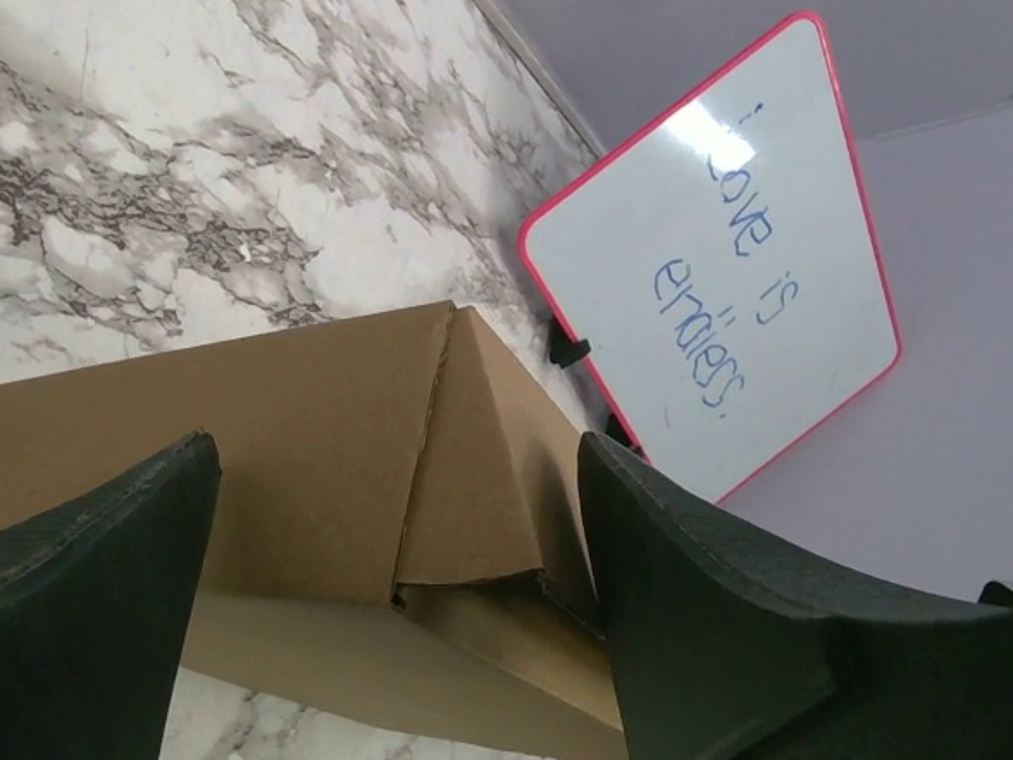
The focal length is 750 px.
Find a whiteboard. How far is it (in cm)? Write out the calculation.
Location: (700, 252)
Opposite edges: (596, 379), (859, 178)
Apparent size = √((859 - 596)² + (379 - 178)²) = 331 px
True size ≈ 29.6 cm
Distance from the camera = focal length · true size / apparent size = 750 · 29.6 / 331 = 67.1 cm
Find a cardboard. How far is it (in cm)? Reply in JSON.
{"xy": [395, 604], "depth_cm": 12.3}
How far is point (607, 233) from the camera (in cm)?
59.7
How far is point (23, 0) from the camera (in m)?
0.272
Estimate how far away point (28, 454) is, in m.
0.198
